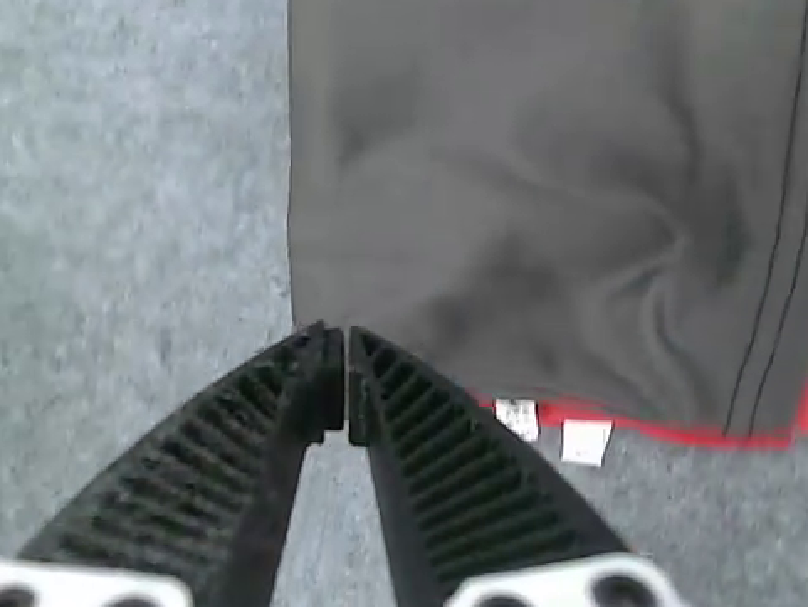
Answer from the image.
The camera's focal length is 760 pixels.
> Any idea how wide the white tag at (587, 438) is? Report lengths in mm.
14 millimeters.
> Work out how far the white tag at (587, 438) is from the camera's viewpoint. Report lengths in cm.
26 centimeters.
